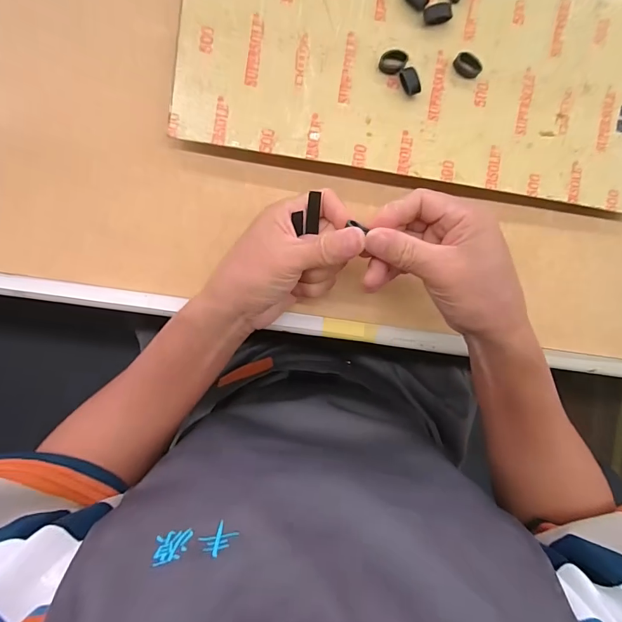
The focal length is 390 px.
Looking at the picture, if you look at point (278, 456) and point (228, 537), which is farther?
point (278, 456)

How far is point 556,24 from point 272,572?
1.378ft

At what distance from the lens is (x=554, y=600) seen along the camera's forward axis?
0.195 metres

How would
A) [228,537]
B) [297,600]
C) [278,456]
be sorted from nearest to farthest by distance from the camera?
[297,600] < [228,537] < [278,456]

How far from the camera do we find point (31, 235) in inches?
12.92

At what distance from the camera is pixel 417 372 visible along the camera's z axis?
502mm

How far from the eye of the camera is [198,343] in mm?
285

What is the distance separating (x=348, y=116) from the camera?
0.297m

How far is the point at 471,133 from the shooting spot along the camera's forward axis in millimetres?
302

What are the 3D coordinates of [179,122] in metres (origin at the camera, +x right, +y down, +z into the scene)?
(-0.099, -0.144, 0.298)

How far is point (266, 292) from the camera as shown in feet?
0.869

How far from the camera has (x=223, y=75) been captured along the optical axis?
294 millimetres

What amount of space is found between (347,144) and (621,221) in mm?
243

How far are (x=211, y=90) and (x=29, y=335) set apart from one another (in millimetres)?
1510

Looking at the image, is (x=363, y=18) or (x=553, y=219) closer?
(x=363, y=18)

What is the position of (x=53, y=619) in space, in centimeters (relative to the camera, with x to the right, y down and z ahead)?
(-10.5, 12.6, 17.3)

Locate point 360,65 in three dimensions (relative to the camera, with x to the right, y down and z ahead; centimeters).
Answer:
(3.9, -19.1, 29.3)

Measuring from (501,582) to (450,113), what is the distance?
311 mm

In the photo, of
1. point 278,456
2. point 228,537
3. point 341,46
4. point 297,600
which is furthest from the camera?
point 341,46

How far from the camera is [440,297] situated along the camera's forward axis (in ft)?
0.831

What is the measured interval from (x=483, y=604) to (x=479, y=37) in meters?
0.372

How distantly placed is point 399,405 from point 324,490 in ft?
0.685

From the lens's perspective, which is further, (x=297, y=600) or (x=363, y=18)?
(x=363, y=18)
